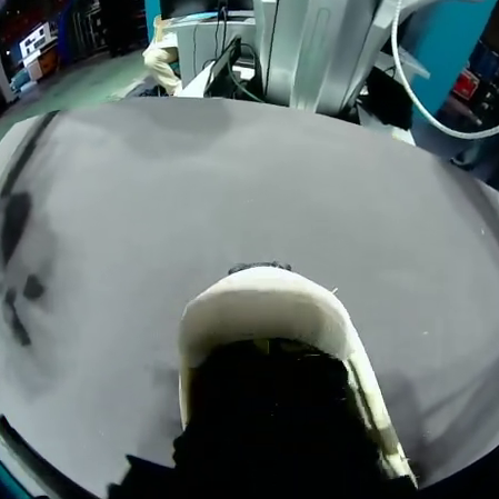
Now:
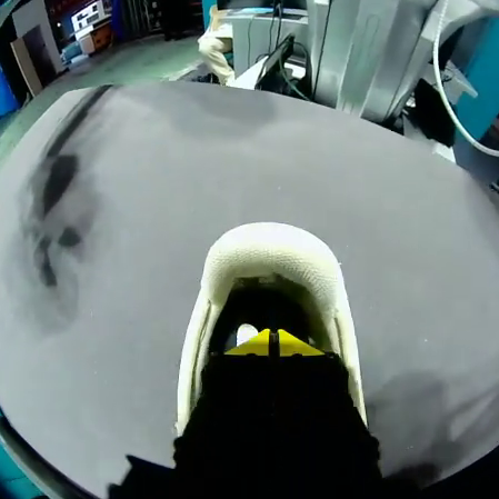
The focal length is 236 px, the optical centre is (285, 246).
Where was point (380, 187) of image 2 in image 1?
[350, 184]
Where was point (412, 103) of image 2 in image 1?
[365, 91]
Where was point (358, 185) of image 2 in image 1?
[327, 185]
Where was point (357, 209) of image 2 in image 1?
[330, 211]
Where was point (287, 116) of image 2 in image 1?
[243, 121]
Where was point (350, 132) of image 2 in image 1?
[309, 130]
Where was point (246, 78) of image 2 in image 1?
[194, 86]
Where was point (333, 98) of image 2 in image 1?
[286, 96]
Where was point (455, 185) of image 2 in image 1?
[423, 171]
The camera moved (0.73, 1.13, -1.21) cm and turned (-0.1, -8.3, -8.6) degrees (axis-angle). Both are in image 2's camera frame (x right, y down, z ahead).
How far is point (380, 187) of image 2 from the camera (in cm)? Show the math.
Match in image 1: (350, 184)
Lens distortion: too large to triangulate
Estimated depth ≈ 23.2 cm
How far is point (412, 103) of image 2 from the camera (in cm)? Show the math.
Match in image 1: (365, 91)
Lens distortion: too large to triangulate
Estimated depth ≈ 73.0 cm
